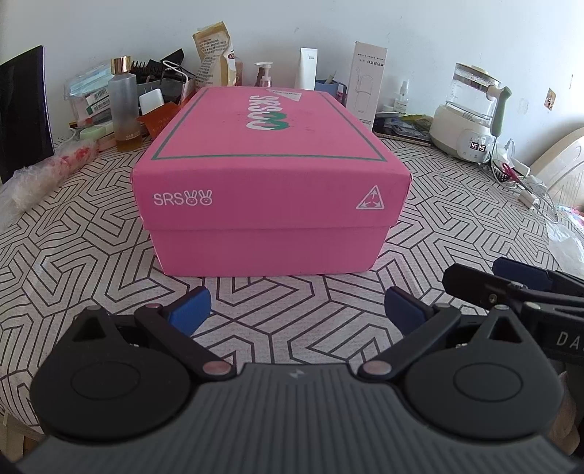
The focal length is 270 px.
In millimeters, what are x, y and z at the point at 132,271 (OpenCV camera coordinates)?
(-157, 43, 227)

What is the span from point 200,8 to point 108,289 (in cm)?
62.6

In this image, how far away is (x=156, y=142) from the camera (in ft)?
0.637

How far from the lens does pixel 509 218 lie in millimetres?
386

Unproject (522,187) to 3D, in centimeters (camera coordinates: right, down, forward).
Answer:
(56.4, -9.8, 49.8)

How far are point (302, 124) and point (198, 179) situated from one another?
0.123 metres

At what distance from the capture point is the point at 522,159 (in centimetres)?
80.7

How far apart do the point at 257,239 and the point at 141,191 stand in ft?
0.315

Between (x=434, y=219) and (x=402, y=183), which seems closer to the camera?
(x=402, y=183)

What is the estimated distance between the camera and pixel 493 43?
529 mm

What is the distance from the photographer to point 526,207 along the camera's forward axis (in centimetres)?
43.7

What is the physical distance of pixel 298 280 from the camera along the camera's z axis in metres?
0.246

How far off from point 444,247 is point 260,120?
0.261 meters

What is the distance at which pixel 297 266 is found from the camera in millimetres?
240

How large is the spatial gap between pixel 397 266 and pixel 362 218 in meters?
0.096

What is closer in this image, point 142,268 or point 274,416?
point 274,416

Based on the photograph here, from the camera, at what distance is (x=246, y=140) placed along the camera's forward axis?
0.204m

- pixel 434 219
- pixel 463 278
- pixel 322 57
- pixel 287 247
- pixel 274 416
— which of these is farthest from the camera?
pixel 322 57

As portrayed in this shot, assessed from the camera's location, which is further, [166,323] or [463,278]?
[463,278]

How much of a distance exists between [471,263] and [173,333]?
33.0cm

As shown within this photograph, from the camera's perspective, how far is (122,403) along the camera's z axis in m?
0.041

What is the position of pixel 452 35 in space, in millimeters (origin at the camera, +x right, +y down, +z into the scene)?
(442, -541, 530)

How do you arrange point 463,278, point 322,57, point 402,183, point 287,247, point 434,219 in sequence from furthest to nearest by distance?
point 322,57, point 434,219, point 287,247, point 402,183, point 463,278
